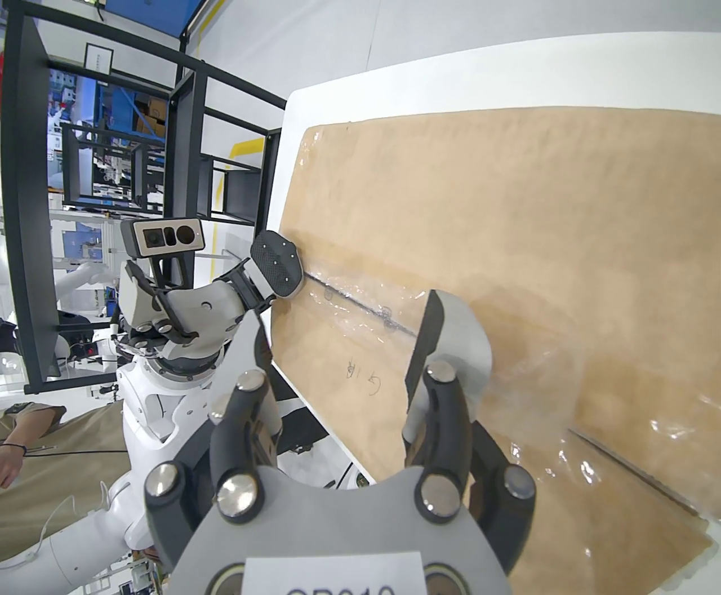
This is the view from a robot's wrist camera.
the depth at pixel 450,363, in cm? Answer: around 8 cm
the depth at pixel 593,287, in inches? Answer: around 4 in
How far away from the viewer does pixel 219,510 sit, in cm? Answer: around 6 cm
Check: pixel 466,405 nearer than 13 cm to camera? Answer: yes
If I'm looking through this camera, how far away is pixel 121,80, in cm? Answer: around 66 cm
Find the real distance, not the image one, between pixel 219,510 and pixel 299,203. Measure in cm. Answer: around 24 cm
